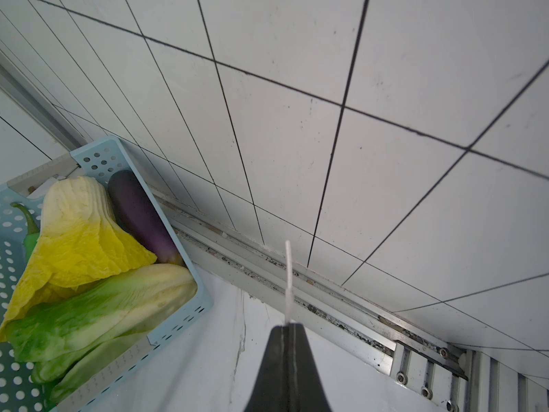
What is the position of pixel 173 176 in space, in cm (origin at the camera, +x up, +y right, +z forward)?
(4.2, -15.6, 36.7)

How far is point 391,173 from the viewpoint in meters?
0.144

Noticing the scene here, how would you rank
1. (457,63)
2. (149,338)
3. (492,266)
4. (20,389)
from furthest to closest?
(20,389)
(149,338)
(492,266)
(457,63)

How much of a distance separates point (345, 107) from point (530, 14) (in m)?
0.074

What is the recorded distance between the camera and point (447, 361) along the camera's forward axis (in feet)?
0.938

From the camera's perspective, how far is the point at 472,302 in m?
0.195

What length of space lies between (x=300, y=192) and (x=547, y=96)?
0.527 ft

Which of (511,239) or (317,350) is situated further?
(317,350)

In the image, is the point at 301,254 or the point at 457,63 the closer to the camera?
the point at 457,63

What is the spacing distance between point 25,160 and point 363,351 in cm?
58.0

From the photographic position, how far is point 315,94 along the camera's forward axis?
0.136 metres

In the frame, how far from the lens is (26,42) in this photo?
0.293m

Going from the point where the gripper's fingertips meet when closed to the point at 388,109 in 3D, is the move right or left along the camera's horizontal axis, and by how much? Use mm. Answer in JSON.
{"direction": "right", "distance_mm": 54}

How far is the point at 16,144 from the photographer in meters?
0.377

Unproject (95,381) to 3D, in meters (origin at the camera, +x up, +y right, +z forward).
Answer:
(-0.145, -0.158, 0.212)

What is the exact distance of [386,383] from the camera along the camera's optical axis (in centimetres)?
26.0

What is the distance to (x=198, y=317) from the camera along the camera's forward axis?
29.8 centimetres

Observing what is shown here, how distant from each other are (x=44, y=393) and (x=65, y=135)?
0.370m

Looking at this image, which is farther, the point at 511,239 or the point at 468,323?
the point at 468,323

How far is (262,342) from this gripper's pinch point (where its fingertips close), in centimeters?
22.4

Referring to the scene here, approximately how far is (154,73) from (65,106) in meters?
0.273

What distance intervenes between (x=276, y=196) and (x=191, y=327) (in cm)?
19.7

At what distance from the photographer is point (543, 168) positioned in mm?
96

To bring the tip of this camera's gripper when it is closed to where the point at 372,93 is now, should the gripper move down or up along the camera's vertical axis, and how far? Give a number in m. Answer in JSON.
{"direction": "up", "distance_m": 0.105}

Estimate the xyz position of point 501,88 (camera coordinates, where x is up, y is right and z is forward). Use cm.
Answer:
(4.4, 9.1, 8.6)

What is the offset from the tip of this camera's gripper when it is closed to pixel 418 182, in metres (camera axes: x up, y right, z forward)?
(0.064, 0.084, 0.043)

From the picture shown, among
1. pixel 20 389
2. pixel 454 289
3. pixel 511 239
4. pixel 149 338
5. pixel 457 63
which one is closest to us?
pixel 457 63
